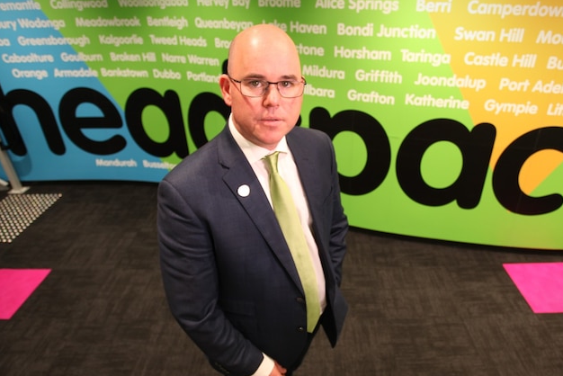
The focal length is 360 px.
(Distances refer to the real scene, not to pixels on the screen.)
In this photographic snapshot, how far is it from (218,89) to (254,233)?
259 cm

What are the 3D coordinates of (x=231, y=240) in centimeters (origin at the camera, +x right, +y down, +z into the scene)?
(-14, 15, 104)

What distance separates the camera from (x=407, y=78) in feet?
8.52

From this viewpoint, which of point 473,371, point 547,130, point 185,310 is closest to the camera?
point 185,310

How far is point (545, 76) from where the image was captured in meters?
2.34

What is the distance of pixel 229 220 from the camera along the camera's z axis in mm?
1031

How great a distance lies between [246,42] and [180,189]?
0.41 m

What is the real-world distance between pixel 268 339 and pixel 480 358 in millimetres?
1599

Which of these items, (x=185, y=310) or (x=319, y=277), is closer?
(x=185, y=310)

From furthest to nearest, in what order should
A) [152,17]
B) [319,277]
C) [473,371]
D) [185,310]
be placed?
[152,17], [473,371], [319,277], [185,310]

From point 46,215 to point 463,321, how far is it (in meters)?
3.93

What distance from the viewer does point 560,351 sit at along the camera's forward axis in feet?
6.80

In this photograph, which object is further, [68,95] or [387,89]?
[68,95]

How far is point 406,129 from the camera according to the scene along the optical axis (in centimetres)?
276

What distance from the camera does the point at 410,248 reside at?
305 centimetres

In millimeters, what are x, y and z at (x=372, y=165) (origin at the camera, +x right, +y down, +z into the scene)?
(764, -188, 2976)

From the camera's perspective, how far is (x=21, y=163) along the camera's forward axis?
433cm

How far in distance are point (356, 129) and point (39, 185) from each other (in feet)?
12.1

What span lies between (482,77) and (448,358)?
1.88m

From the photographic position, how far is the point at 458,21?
7.60 feet

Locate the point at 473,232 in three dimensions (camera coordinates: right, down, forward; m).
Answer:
(1.64, 0.38, 2.95)

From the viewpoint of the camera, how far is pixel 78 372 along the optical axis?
2.23 metres

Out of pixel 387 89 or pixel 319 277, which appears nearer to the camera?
pixel 319 277
